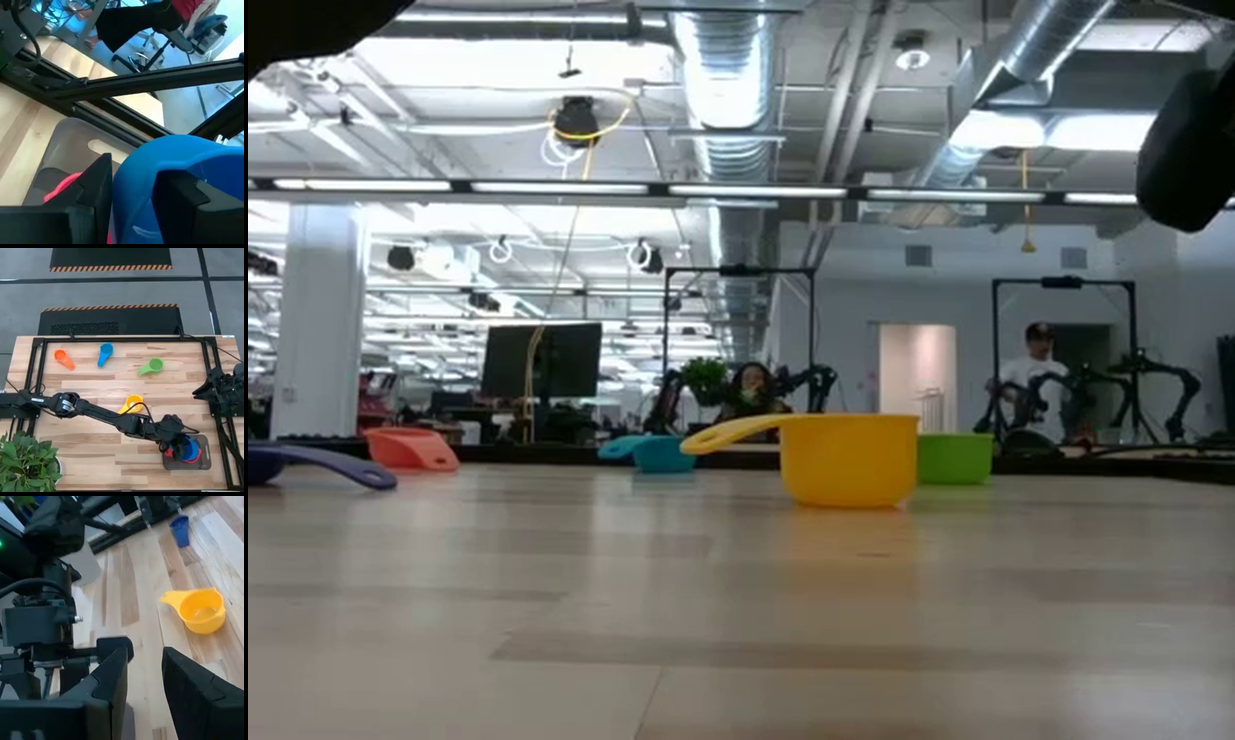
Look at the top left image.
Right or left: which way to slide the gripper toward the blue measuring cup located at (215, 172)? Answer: It's right for the blue measuring cup located at (215, 172).
